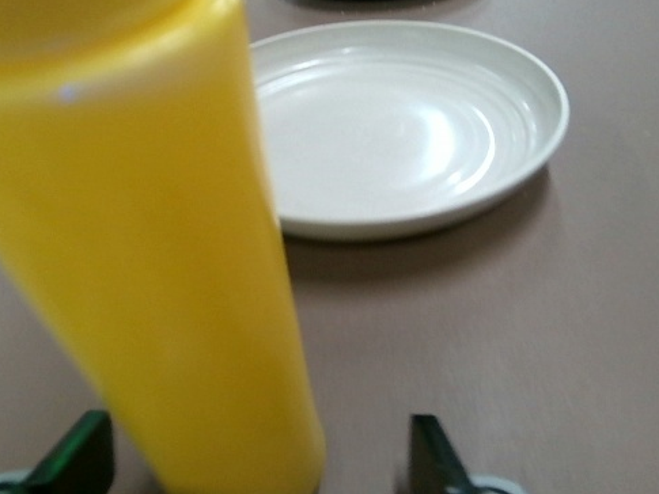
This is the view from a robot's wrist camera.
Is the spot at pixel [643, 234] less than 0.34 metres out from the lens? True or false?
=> True.
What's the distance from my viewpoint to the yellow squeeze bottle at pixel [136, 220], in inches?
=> 2.5 inches.
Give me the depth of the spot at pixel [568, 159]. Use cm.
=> 26.1 centimetres.
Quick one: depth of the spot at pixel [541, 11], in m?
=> 0.400 metres.
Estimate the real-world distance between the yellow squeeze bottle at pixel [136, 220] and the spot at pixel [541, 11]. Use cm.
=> 42.1 centimetres.
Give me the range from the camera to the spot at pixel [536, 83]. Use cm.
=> 27.5 centimetres.
